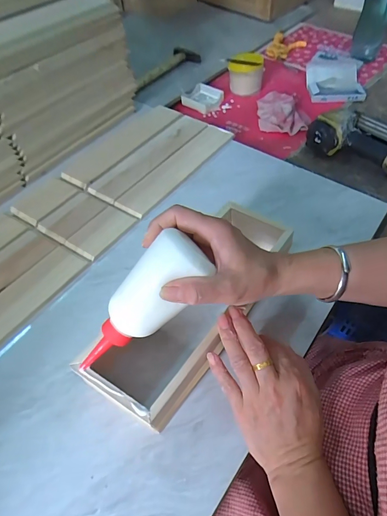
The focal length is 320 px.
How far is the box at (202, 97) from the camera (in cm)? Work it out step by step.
Edge pixels: (183, 94), (217, 109)
Physical size ~ 8.6 cm
Apparent size = sqrt((217 - 183)**2 + (109 - 94)**2) = 37 px
Distance from the camera = focal length * physical size / apparent size = 320 * 8.6 / 37 = 74.4 cm
